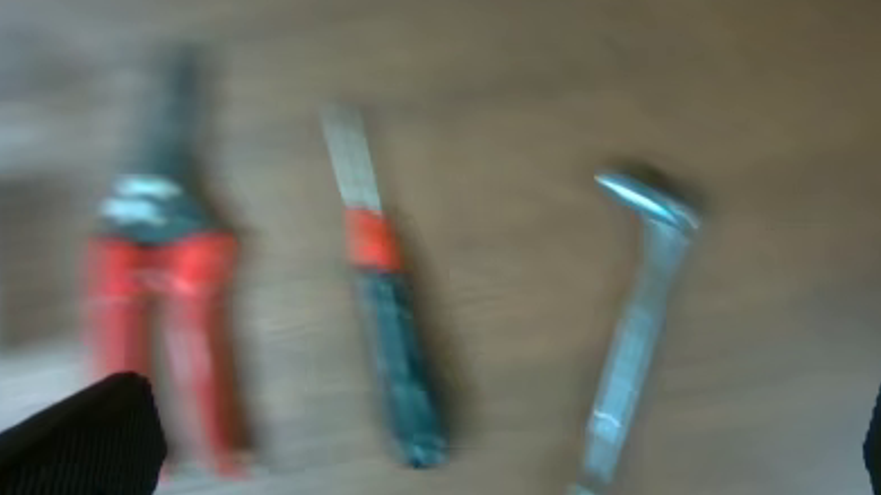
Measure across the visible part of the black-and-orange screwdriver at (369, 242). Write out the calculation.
Actual size ≈ 14.4 cm
Edge pixels: (336, 106), (425, 466)
Apparent size = √((425 − 336)² + (466 − 106)²) = 371 px
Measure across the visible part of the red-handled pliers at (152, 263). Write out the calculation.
Actual size ≈ 5.8 cm
Edge pixels: (92, 266), (234, 261)
Apparent size = √((234 − 92)² + (266 − 261)²) = 142 px
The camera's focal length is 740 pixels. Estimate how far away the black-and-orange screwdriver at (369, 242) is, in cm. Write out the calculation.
Depth = focal length × actual size / apparent size = 740 × 14.4 / 371 = 28.7 cm
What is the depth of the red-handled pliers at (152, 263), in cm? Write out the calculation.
Depth = focal length × actual size / apparent size = 740 × 5.8 / 142 = 30.2 cm
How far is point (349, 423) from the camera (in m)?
0.286
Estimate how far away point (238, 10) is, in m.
0.309
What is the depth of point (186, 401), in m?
0.290
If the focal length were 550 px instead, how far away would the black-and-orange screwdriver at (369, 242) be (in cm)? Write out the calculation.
Depth = focal length × actual size / apparent size = 550 × 14.4 / 371 = 21.3 cm
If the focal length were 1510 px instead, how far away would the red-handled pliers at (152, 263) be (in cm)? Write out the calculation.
Depth = focal length × actual size / apparent size = 1510 × 5.8 / 142 = 61.7 cm
